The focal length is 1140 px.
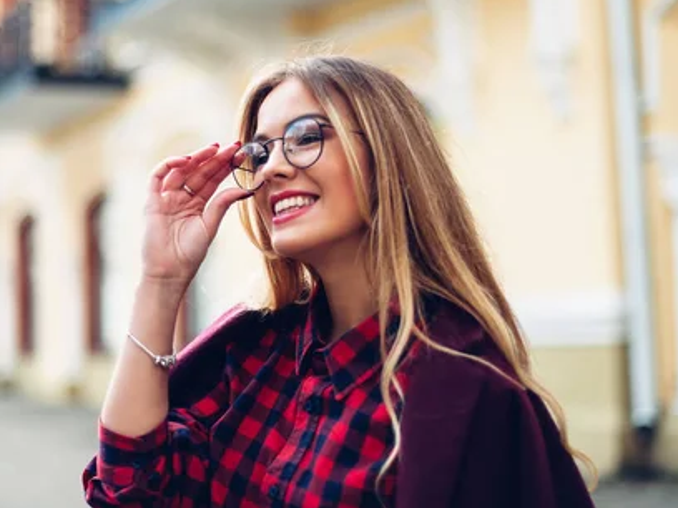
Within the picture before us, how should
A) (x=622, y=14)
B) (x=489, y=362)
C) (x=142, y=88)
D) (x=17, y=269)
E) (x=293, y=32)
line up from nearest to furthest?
1. (x=489, y=362)
2. (x=622, y=14)
3. (x=293, y=32)
4. (x=142, y=88)
5. (x=17, y=269)

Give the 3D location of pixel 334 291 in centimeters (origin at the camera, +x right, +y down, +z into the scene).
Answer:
(-1, 7, 208)

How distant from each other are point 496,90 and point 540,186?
2.74 feet

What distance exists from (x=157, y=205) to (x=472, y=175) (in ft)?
20.5

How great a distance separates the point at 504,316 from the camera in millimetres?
1923

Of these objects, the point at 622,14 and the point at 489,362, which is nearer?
the point at 489,362

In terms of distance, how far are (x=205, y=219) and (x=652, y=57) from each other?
572 cm

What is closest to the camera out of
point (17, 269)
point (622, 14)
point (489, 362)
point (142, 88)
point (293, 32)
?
point (489, 362)

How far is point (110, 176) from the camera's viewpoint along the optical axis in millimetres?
14344

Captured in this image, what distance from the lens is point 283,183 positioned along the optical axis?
2.00 m

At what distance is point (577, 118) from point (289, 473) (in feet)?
19.7

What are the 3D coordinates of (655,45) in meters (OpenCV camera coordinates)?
(2.01, -1.32, 7.23)

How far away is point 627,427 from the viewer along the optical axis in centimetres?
725

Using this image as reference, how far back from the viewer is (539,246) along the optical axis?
25.9 feet

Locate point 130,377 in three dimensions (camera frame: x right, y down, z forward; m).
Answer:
(-0.37, 0.22, 2.03)

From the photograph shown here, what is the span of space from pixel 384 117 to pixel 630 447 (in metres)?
5.77

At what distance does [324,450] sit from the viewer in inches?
74.0

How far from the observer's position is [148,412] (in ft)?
6.62

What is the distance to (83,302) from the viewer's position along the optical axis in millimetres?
15190

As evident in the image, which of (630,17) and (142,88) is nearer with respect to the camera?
(630,17)

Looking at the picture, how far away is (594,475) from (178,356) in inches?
32.0

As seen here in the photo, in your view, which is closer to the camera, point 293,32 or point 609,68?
point 609,68

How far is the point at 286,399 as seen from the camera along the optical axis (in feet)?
6.74
